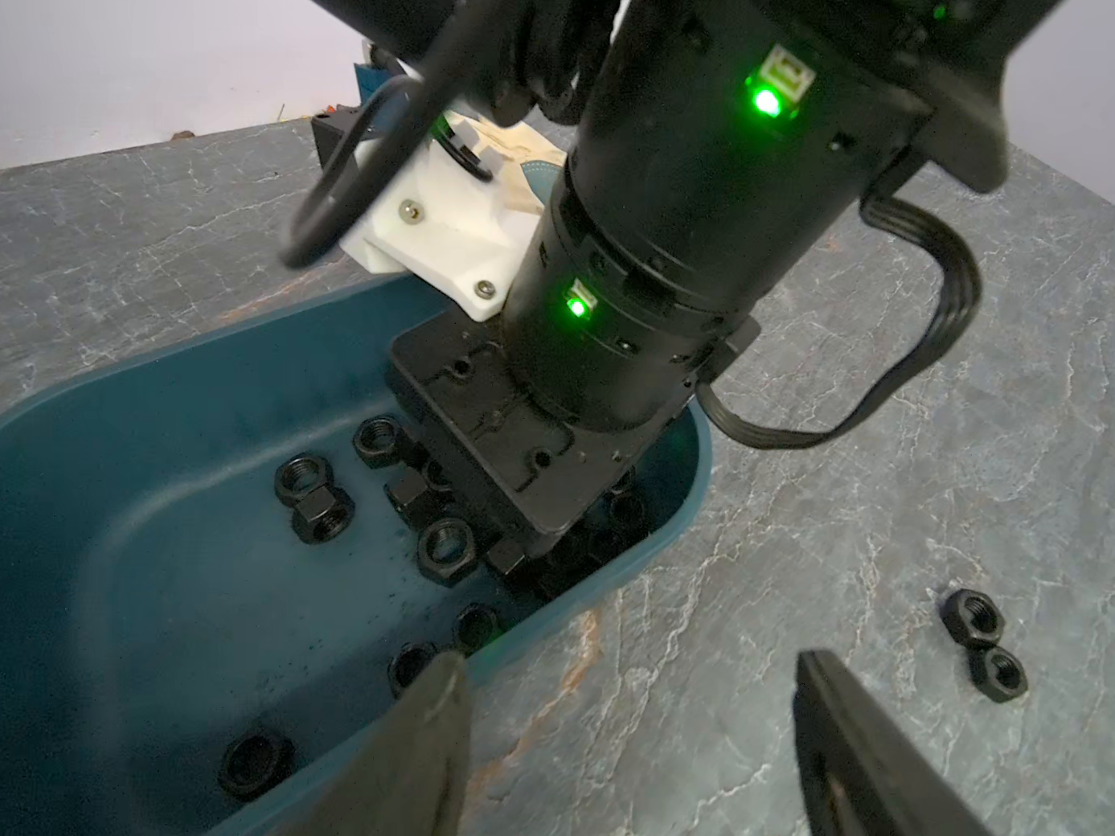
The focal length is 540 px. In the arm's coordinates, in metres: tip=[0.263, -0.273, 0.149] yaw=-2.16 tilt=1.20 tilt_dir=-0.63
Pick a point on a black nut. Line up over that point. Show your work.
Black nut: at (969, 612)
Where the gripper would land: (581, 786)
Error right in the picture ≈ 0.175 m
Error up in the picture ≈ 0.063 m
Picture right, in the arm's axes = (cos(yaw), sin(yaw)) = (cos(-2.16), sin(-2.16)) = (-0.556, -0.831)
Picture up, in the arm's axes = (-sin(yaw), cos(yaw)) = (0.831, -0.556)
Move = error right × picture right + error up × picture up = 0.175 × (-0.556, -0.831) + 0.063 × (0.831, -0.556) = (-0.045, -0.180) m
Target = tip + move = (0.263, -0.273) + (-0.045, -0.180) = (0.218, -0.453) m
Distance to move = √((-0.045)² + (-0.180)²) = 0.186 m
Lined up before moving (within 0.02 m)? 0.186 ≥ 0.02, so no
